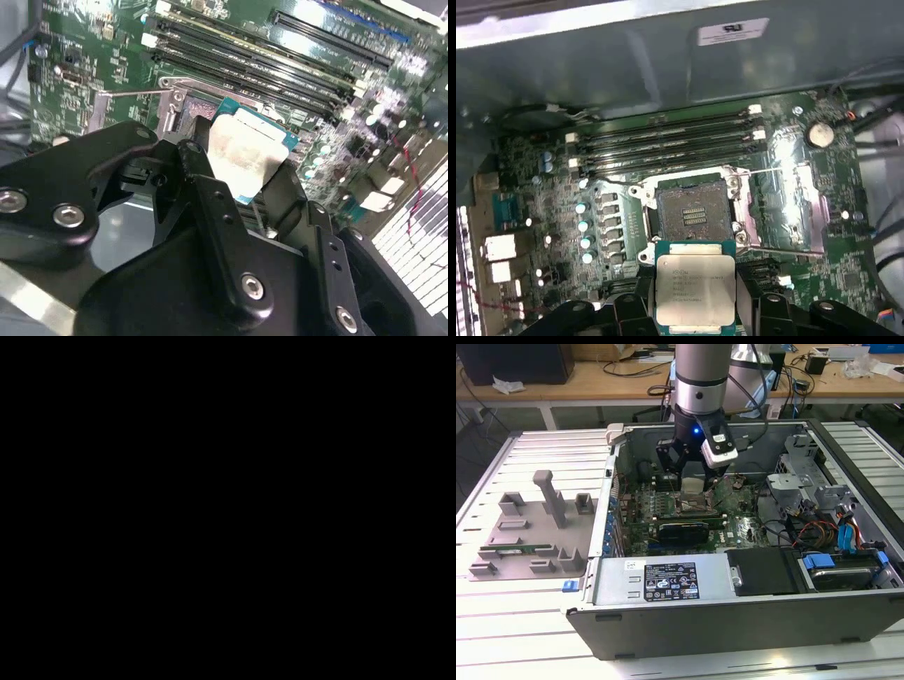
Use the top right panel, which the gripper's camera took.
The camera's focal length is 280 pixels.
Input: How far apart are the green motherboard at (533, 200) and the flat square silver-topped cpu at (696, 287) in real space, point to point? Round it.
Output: About 16 cm.
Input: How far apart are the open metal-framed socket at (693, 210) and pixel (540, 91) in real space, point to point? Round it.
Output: About 14 cm.
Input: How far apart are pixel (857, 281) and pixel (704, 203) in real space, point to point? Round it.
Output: About 14 cm.
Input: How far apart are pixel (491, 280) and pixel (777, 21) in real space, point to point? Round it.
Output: About 25 cm.
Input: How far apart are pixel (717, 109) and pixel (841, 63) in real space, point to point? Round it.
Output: About 9 cm.
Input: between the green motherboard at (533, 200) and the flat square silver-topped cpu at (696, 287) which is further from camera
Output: The green motherboard.
